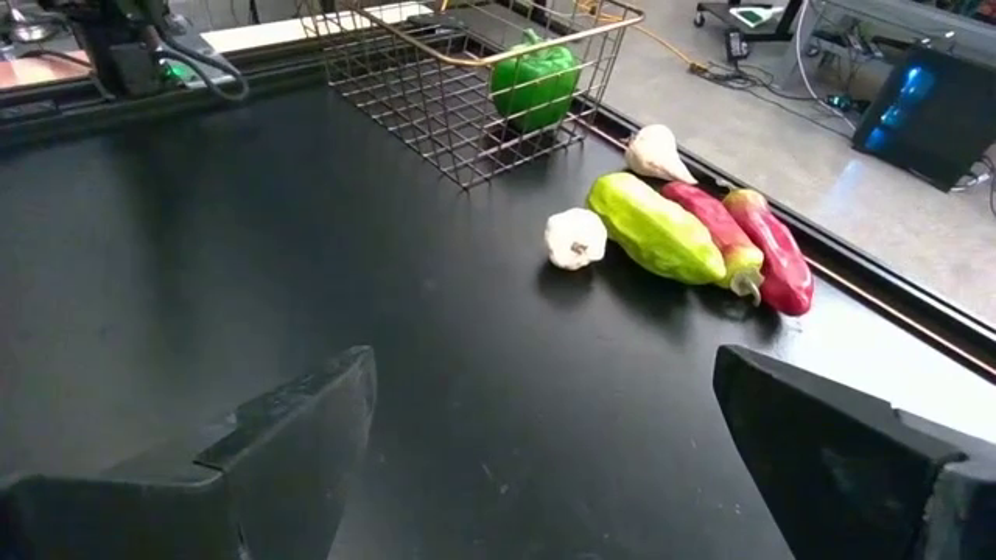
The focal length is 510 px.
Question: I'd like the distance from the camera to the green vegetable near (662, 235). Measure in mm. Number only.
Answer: 360

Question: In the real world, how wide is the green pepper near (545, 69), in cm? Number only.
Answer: 8.3

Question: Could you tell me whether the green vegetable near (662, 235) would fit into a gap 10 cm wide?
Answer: yes

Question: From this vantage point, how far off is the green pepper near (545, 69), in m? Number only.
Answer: 0.460

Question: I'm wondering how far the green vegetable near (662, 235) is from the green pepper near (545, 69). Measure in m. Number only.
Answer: 0.204

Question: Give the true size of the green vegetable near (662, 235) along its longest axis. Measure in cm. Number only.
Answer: 12.0

